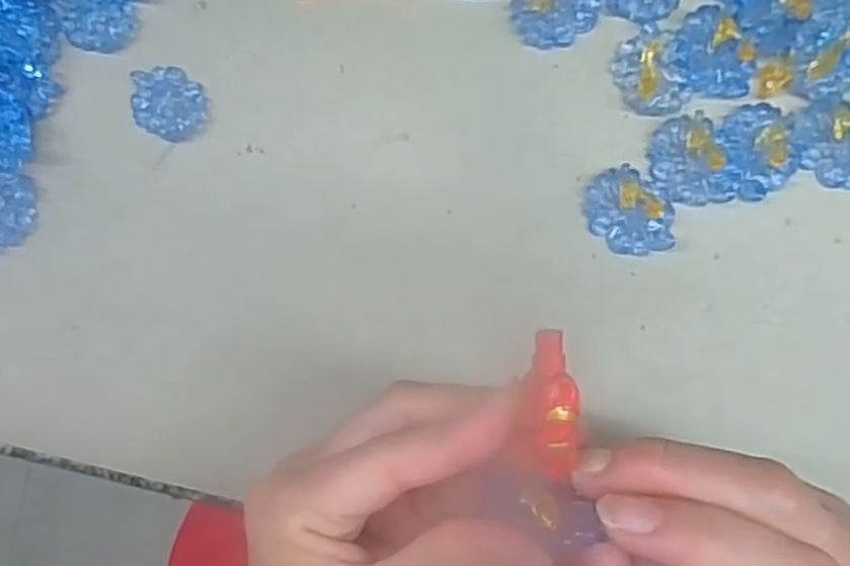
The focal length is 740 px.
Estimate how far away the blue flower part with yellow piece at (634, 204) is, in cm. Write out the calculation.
Edges: (581, 210), (674, 210)
Actual size ~ 3.8 cm
Size in the image = 674 - 581 = 93 px
Distance from the camera = focal length * actual size / size in the image = 740 * 3.8 / 93 = 30.2 cm
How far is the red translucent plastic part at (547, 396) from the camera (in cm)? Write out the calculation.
Edges: (552, 329), (552, 480)
Actual size ~ 3.9 cm
Size in the image = 480 - 329 = 151 px
Distance from the camera = focal length * actual size / size in the image = 740 * 3.9 / 151 = 19.1 cm
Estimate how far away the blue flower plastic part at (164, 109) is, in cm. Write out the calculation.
Edges: (130, 104), (208, 104)
Actual size ~ 3.5 cm
Size in the image = 208 - 130 = 78 px
Distance from the camera = focal length * actual size / size in the image = 740 * 3.5 / 78 = 33.2 cm
